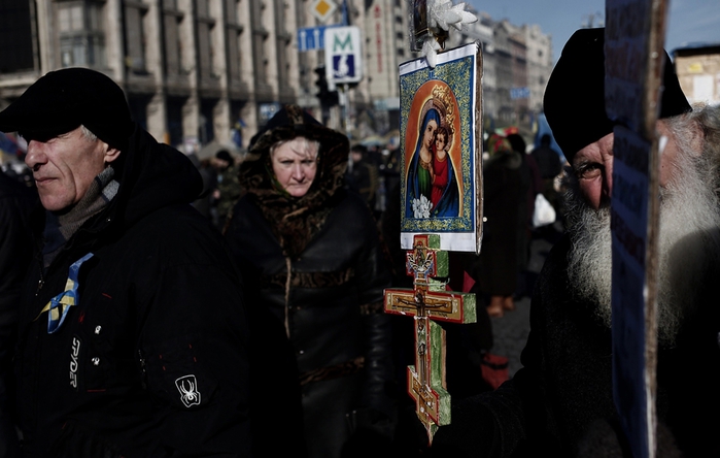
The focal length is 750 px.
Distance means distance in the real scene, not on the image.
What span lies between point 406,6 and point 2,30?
116 feet

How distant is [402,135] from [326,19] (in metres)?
9.67

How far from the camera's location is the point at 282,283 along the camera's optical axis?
3.18m

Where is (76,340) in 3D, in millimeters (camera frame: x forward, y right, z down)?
(1851, -702, 277)

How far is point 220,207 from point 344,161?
696cm

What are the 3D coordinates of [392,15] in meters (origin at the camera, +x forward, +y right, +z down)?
(64.62, 2.85, -18.41)

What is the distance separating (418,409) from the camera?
73.4 inches

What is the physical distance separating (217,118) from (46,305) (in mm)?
41699

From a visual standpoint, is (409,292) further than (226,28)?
No

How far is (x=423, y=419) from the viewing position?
5.99 ft

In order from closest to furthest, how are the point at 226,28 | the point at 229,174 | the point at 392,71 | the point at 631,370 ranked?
the point at 631,370 < the point at 229,174 < the point at 226,28 < the point at 392,71

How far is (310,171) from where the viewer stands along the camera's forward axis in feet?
11.1

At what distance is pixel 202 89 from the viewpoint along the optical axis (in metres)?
40.4

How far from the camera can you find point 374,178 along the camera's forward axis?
12688 millimetres

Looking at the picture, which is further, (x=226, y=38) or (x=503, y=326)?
(x=226, y=38)

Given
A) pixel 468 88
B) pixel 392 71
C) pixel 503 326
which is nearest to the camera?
pixel 468 88

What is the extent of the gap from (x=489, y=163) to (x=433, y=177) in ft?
19.8

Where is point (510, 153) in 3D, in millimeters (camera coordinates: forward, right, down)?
(7895, 1590, -801)

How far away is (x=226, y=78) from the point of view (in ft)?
139

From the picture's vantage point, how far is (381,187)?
51.7ft

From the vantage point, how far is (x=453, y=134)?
5.93 feet

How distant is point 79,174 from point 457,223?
1.05 m

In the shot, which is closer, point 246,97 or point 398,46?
point 246,97
